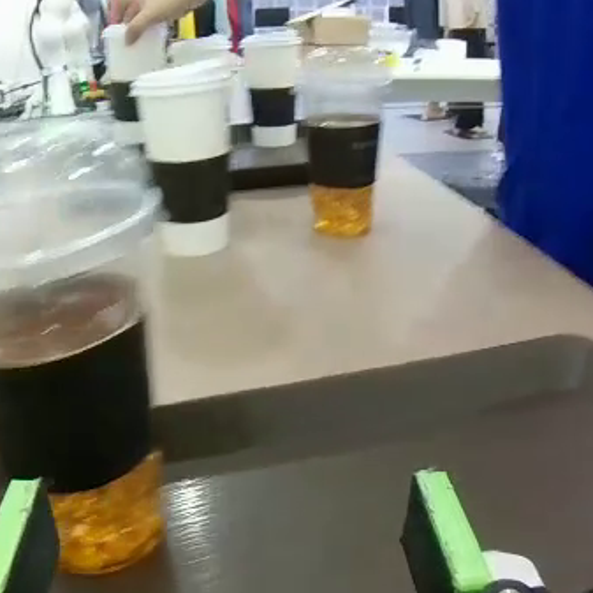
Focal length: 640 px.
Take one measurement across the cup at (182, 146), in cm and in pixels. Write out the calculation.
True size ≈ 17.2 cm
Endpoints: (182, 67), (182, 256)
Size in pixels = 256 − 67 = 189 px
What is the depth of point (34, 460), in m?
0.219
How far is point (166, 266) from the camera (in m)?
0.571
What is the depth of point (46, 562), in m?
0.122
